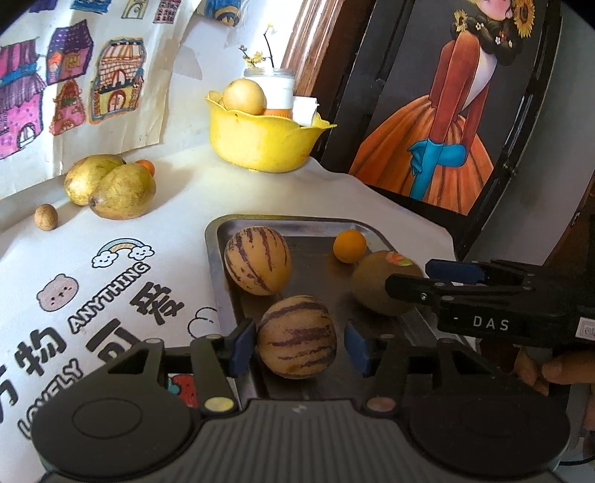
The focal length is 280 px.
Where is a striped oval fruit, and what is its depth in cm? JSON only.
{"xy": [296, 336], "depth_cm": 13.1}
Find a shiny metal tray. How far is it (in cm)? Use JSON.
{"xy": [319, 275], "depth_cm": 25.5}
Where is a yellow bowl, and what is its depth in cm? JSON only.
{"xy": [261, 143], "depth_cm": 35.5}
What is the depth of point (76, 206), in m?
0.223
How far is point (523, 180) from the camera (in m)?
1.005
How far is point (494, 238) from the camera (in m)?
1.164
